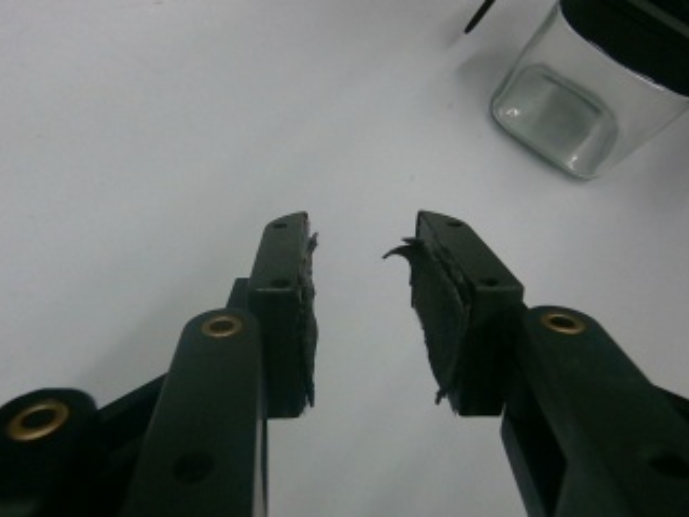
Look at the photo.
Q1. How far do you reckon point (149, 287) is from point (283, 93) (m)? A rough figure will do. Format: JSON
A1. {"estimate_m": 0.12}

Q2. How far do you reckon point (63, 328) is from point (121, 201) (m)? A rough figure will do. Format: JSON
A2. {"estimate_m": 0.06}

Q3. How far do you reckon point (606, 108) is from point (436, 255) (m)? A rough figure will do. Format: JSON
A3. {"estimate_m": 0.17}

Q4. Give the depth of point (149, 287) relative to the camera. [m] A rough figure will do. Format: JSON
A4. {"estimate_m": 0.18}

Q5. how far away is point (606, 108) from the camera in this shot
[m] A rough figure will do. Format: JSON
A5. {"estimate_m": 0.22}

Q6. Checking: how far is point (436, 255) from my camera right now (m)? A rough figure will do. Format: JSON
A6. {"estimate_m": 0.10}

